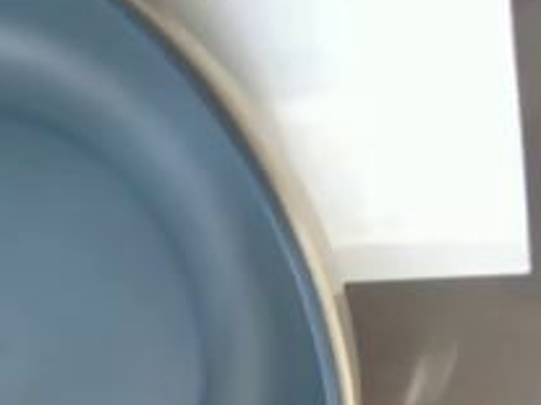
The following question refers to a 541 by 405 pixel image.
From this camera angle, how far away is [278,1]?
0.626 feet

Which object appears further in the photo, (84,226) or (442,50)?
(84,226)

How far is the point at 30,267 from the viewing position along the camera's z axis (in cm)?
21.4

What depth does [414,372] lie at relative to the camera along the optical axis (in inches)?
7.77

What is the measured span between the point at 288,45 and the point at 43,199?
71 millimetres

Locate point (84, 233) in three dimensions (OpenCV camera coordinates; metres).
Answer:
(-0.046, 0.008, 0.207)

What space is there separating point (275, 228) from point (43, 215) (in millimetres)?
91

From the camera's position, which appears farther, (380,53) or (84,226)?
(84,226)

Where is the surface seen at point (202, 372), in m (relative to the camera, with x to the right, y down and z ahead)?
(-0.017, 0.041, 0.202)

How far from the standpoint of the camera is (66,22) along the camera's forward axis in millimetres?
177

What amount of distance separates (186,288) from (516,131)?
0.263 feet

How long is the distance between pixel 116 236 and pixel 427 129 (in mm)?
76

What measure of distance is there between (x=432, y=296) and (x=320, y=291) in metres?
0.060

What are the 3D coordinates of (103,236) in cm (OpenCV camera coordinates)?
(-4.1, 0.8, 20.5)

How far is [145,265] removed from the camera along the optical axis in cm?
20.3

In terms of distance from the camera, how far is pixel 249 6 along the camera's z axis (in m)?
0.193

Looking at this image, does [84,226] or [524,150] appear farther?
[84,226]

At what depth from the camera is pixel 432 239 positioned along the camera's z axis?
190mm

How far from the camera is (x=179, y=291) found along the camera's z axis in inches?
7.93

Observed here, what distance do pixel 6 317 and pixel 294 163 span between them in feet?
0.289

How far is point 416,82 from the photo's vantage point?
0.184 m
